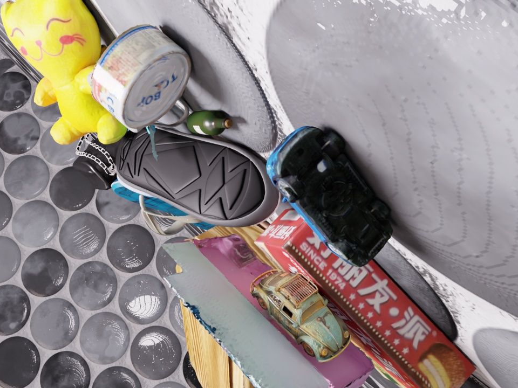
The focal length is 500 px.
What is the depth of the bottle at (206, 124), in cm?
50.4
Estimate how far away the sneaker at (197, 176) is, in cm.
62.1
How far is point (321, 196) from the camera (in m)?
0.339
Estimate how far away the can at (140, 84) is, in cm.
44.1
